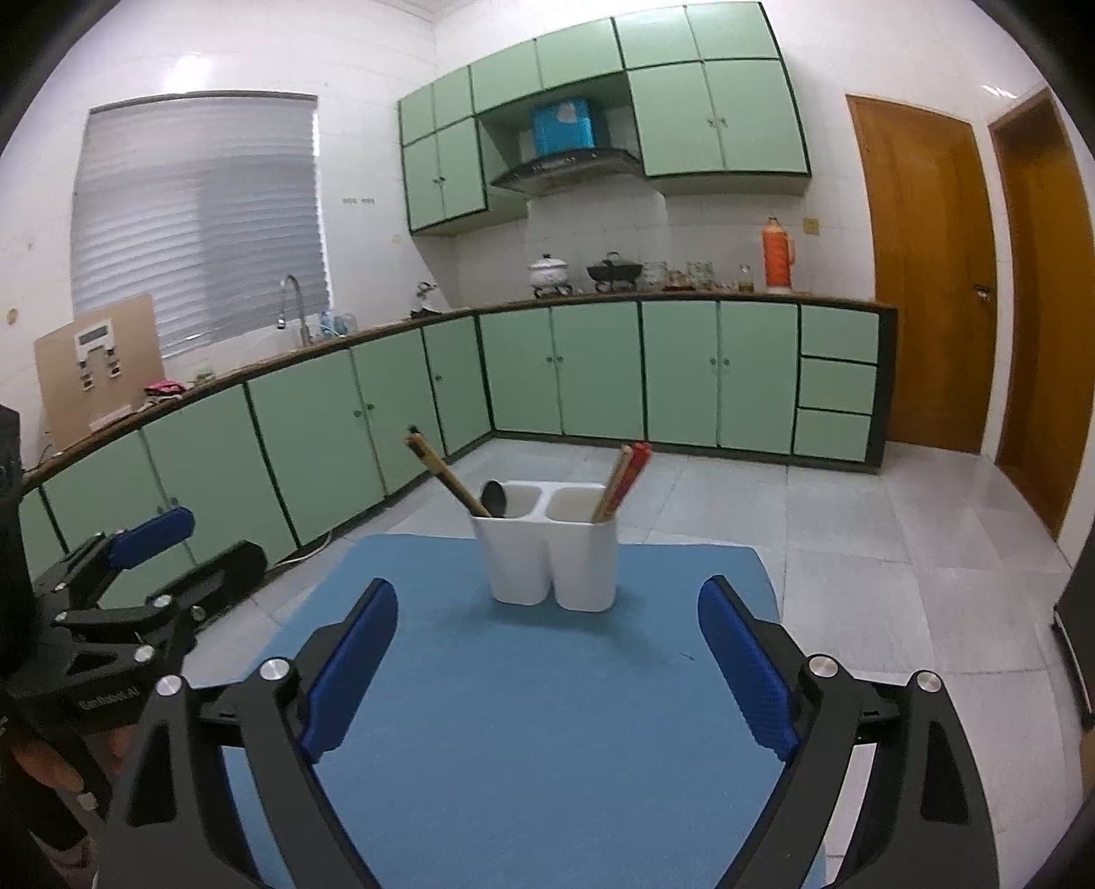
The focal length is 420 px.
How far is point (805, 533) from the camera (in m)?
1.251
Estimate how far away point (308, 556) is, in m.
1.448
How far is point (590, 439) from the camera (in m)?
2.202
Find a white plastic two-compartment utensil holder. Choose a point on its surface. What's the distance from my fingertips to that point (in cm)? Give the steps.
Where the fingertips would meet: at (551, 581), depth: about 12.9 cm
White plastic two-compartment utensil holder: at (545, 544), depth: about 40.5 cm
Ahead = object depth - fingertip depth = 40.5 - 12.9 = 27.6 cm
Right of the fingertips: about -0.4 cm
Down from the fingertips: about 4.0 cm
Distance = sqrt(ahead^2 + right^2 + down^2) = sqrt(27.6^2 + (-0.4)^2 + 4.0^2) = 27.9 cm
